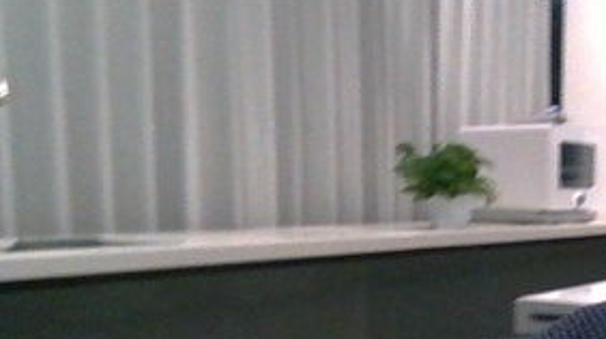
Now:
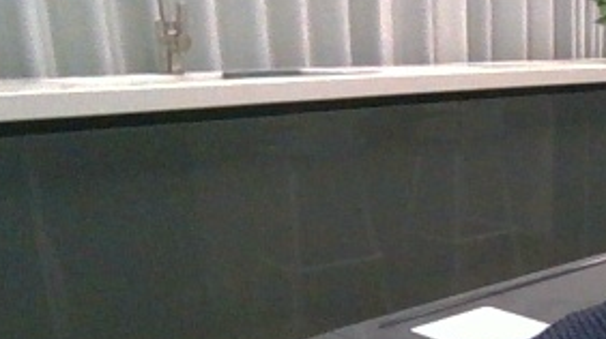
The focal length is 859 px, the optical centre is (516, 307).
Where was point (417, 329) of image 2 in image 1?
out of view
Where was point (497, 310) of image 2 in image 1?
out of view
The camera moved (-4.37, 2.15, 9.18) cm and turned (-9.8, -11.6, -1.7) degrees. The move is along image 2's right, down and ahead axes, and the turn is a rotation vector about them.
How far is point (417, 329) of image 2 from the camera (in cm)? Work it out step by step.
In image 1: out of view, so can't triangulate
Depth by eye ≈ 55.8 cm
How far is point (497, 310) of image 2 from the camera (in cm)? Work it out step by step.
In image 1: out of view, so can't triangulate
Depth by eye ≈ 60.4 cm
